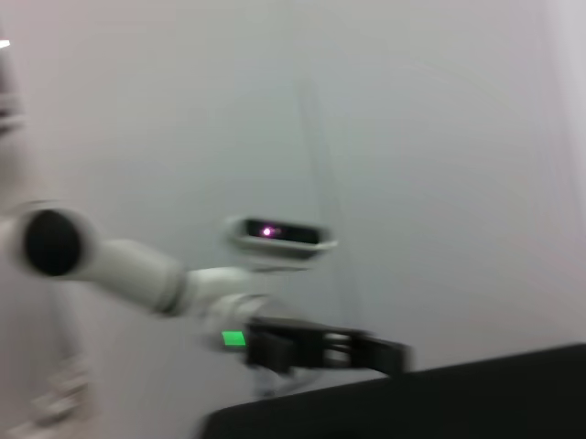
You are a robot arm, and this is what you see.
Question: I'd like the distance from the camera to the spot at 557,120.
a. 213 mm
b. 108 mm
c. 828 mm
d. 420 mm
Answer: c. 828 mm

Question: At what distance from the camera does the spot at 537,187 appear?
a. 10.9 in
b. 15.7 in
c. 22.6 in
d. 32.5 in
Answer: d. 32.5 in

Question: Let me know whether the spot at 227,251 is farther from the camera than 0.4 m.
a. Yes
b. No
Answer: a. Yes

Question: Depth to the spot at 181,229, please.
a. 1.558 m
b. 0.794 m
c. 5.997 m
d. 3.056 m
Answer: b. 0.794 m

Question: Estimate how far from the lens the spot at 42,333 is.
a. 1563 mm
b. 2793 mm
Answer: b. 2793 mm

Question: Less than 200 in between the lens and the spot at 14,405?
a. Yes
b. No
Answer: a. Yes

